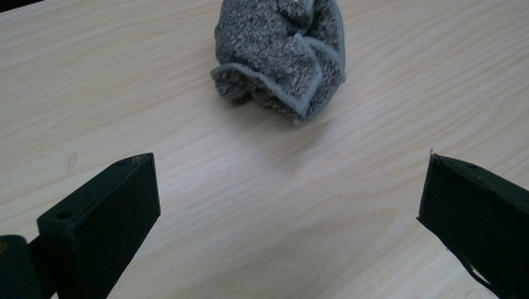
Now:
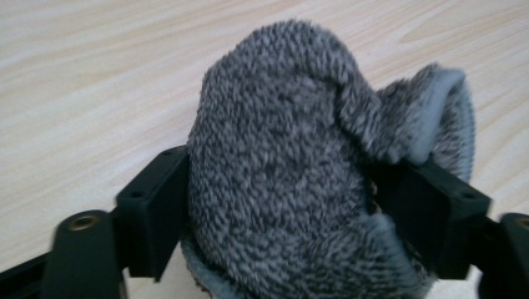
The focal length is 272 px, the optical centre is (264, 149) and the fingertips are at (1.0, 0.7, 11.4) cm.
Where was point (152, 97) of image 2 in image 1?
[190, 42]
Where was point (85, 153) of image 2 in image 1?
[154, 67]
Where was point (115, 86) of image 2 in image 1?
[169, 37]
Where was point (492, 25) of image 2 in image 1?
out of view
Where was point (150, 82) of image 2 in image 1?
[189, 35]
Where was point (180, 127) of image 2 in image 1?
[207, 54]
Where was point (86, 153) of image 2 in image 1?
[155, 67]
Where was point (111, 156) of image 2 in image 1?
[169, 68]
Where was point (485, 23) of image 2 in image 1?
out of view
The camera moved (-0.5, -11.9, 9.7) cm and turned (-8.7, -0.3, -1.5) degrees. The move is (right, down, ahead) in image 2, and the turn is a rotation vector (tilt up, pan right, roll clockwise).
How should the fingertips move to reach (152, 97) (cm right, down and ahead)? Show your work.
Match in image 1: (190, 42)
Lens distortion: small
With the camera's turn undone = (190, 42) rotated by (8.7, 0.3, 1.5) degrees = (190, -11)
Disparity in y = -11 - 97 = -108 px
Pixels from centre = -11 - 149 = -160 px
Depth = (focal length · move down - pixels from centre · move ahead) / disparity = (272 · (-11.9) - (-160) · 9.7) / (-108) = (-3236.8 - (-1552)) / (-108) = -1684.8 / (-108) = 15.6 cm
Right of the camera = (x - centre x) · depth / focal length = (152 - 264) · 15.6 / 272 = -6.4 cm
Down from the camera = (y - centre y) · depth / focal length = (97 - 149) · 15.6 / 272 = -3.0 cm
From the fingertips = (right, down, depth) - fingertips = (-6.4, -3.0, 15.6) - (1.0, 0.7, 11.4) = (-7.4, -3.7, 4.2) cm
Between the fingers? no
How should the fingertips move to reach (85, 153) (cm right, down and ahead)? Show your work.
Match in image 1: (154, 67)
Lens distortion: small
With the camera's turn undone = (154, 67) rotated by (8.7, 0.3, 1.5) degrees = (152, 17)
Disparity in y = 17 - 153 = -136 px
Pixels from centre = 17 - 149 = -132 px
Depth = (focal length · move down - pixels from centre · move ahead) / disparity = (272 · (-11.9) - (-132) · 9.7) / (-136) = (-3236.8 - (-1280.4)) / (-136) = -1956.4 / (-136) = 14.4 cm
Right of the camera = (x - centre x) · depth / focal length = (85 - 264) · 14.4 / 272 = -9.5 cm
Down from the camera = (y - centre y) · depth / focal length = (153 - 149) · 14.4 / 272 = 0.2 cm
From the fingertips = (right, down, depth) - fingertips = (-9.5, 0.2, 14.4) - (1.0, 0.7, 11.4) = (-10.5, -0.5, 3.0) cm
Between the fingers? no
